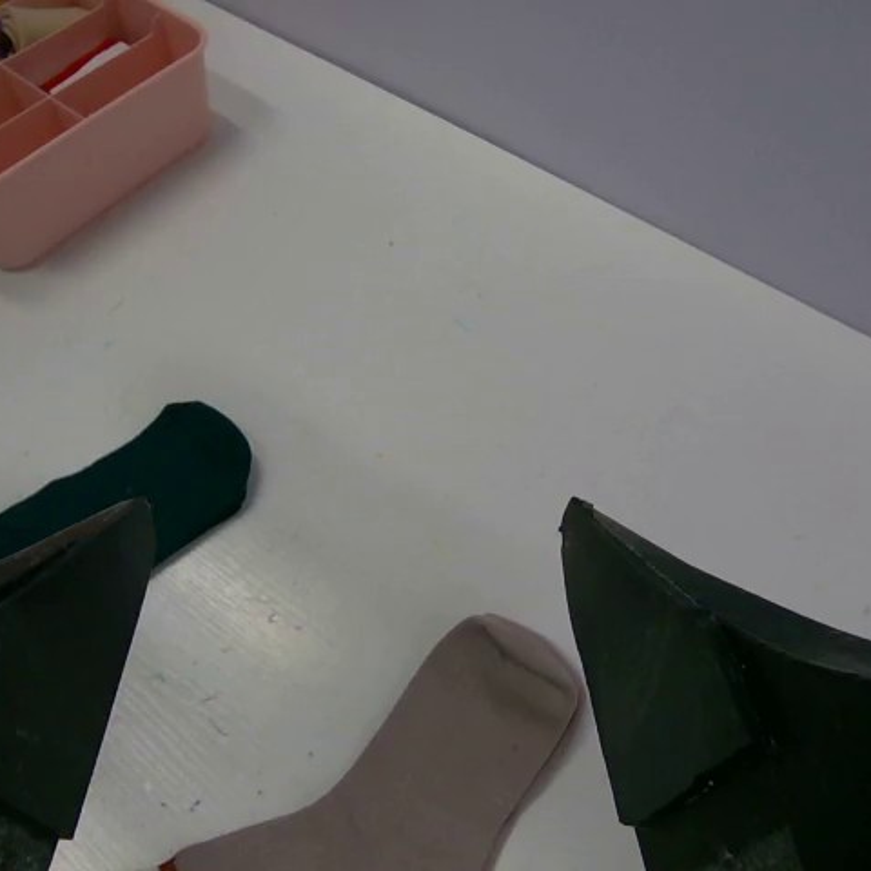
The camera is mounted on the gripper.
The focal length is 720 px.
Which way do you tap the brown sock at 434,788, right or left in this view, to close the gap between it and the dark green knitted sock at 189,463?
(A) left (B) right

(A)

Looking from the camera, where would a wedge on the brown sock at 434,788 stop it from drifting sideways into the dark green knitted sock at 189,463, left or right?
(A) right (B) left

(B)

